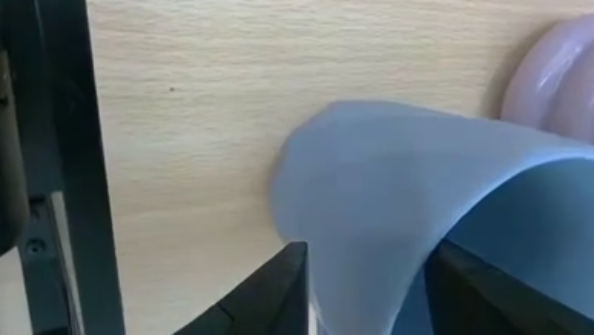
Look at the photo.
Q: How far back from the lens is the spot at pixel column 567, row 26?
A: Around 0.198 meters.
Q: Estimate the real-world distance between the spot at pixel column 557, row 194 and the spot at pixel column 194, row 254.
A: Straight line: 0.125 meters.
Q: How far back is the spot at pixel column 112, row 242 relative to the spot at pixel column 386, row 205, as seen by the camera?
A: The spot at pixel column 112, row 242 is farther by 0.025 meters.
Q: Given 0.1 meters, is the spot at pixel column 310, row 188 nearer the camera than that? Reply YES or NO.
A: NO
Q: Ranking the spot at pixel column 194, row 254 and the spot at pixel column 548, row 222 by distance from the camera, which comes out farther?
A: The spot at pixel column 194, row 254 is further away.
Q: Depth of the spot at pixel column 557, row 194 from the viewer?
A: It's about 0.144 meters away.
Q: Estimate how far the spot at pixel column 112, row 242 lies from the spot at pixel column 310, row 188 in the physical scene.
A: Looks like 0.059 meters.
